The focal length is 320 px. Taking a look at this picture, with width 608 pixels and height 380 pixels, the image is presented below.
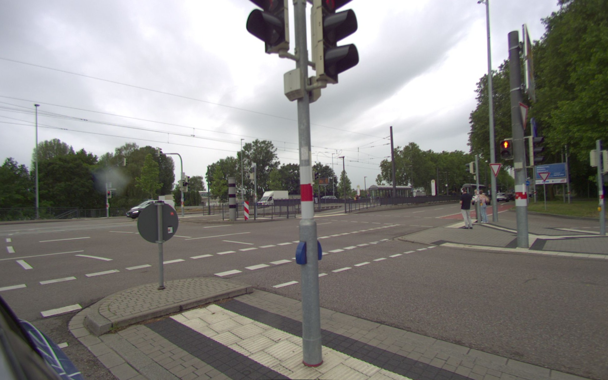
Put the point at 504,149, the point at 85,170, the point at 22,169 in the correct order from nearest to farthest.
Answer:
the point at 504,149 → the point at 22,169 → the point at 85,170

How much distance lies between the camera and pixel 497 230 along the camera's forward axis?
559 inches

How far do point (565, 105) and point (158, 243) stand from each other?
2430cm

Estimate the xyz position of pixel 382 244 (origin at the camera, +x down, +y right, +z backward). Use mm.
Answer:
(1690, 2603, -9916)

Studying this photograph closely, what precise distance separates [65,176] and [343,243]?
6544 cm

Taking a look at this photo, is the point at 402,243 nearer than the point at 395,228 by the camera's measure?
Yes

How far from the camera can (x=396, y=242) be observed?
10.2 metres

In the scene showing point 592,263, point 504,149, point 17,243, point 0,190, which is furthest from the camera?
point 0,190

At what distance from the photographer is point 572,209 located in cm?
2408

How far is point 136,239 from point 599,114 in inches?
1077

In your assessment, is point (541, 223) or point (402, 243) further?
point (541, 223)

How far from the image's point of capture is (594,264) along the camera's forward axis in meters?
6.75

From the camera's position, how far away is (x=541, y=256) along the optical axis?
315 inches

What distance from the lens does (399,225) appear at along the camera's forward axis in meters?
16.1

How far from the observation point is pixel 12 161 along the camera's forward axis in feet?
181

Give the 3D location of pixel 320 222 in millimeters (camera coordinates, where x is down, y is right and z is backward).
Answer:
(1911, 1271, -18557)

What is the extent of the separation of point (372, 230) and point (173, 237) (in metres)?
8.38

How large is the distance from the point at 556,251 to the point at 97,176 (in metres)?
73.0

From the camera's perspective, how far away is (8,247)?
33.0ft

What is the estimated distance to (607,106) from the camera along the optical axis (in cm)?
1761

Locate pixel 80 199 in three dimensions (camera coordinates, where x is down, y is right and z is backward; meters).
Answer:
(2.04, -42.01, -60.68)

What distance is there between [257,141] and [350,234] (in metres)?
67.3

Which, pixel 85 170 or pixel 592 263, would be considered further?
pixel 85 170
